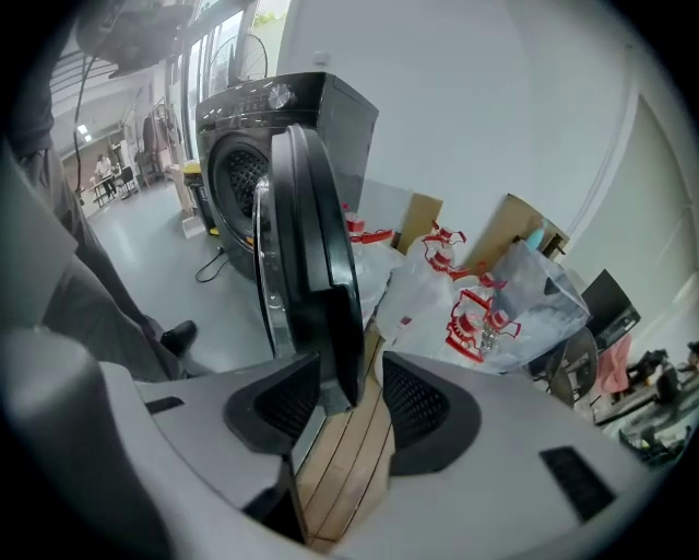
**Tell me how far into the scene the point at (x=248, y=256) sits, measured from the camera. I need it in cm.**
72.7 cm.

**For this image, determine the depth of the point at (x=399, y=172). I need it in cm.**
95.6 cm.

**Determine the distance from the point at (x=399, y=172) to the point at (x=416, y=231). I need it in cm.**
42.5 cm.

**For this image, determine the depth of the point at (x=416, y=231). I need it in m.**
1.132 m.

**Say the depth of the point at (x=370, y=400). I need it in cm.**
64.4 cm.

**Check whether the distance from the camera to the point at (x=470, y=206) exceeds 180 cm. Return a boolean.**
False

